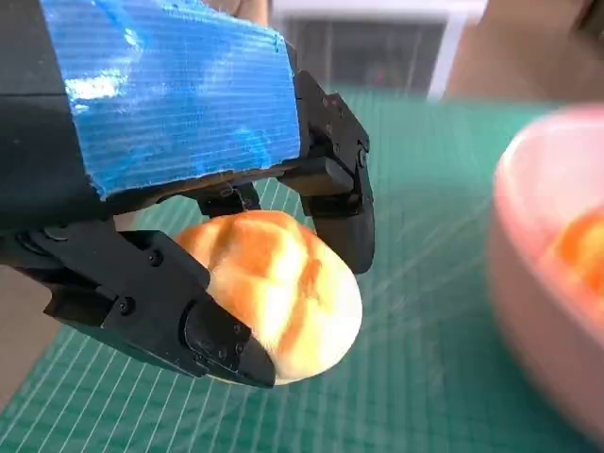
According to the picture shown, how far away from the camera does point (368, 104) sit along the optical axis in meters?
0.417

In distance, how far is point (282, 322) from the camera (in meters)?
0.120

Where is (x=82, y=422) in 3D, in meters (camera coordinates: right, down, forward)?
(-0.105, 0.093, 0.177)

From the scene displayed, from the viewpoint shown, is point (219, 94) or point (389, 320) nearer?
point (219, 94)

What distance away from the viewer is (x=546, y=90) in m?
1.877

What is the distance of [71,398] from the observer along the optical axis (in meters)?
0.184

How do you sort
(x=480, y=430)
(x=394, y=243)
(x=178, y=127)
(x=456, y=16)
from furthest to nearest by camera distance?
(x=456, y=16) → (x=394, y=243) → (x=480, y=430) → (x=178, y=127)

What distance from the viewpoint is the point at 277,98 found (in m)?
0.083

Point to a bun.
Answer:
(274, 293)

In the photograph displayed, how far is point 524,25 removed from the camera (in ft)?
8.369

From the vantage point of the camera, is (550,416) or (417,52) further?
(417,52)

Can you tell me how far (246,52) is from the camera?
7.6cm

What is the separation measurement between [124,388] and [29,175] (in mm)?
173

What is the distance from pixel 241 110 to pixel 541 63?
2622mm

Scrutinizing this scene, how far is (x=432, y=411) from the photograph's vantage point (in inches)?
7.25

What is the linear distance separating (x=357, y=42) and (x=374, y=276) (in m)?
0.919

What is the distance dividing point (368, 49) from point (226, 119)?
3.438 feet

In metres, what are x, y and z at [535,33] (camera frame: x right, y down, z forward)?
(1.558, -1.297, 2.433)
